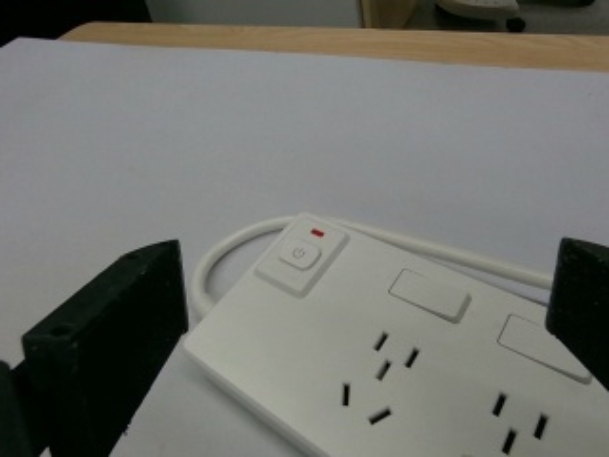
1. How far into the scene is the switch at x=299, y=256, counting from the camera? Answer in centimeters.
It's roughly 18.4 cm from the lens.
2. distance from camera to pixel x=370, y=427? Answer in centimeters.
Maybe 13.4 cm.
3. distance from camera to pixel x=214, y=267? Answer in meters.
0.226 m or so.
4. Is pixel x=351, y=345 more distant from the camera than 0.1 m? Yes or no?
yes
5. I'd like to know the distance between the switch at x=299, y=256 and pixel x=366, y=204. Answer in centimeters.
Best guess: 6.6 cm.
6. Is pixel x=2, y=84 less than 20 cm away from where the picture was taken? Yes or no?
no
